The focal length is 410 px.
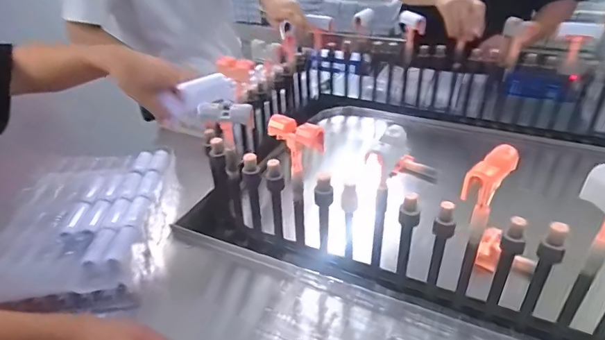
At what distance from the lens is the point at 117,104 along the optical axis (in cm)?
109.3

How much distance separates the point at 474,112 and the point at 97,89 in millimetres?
930

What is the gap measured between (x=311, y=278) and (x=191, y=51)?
0.89 metres

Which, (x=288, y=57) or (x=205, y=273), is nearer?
(x=205, y=273)

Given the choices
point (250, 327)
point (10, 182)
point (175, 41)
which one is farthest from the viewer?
point (175, 41)

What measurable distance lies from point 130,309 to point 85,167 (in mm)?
332

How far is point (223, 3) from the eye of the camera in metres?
1.23

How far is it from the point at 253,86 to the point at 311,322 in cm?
46.2

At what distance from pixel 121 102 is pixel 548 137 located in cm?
107.3

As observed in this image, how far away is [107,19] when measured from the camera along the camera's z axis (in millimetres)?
1034

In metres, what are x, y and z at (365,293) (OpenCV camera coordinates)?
(0.091, 0.177, 0.589)

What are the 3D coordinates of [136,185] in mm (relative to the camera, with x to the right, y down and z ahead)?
(-294, 28, 725)

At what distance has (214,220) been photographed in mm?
727

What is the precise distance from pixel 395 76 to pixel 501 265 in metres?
0.68

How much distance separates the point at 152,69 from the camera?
60.3 cm

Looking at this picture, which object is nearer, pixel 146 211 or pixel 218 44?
pixel 146 211

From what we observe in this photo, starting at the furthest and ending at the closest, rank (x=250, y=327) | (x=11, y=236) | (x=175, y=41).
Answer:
(x=175, y=41) > (x=11, y=236) > (x=250, y=327)

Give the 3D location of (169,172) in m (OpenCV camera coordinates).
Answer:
(-0.255, 0.005, 0.789)

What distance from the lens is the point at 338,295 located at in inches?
23.40

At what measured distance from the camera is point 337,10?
2051 mm

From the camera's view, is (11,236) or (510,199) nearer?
(11,236)

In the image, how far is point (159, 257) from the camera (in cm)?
67.7

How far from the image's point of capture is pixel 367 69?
1089mm
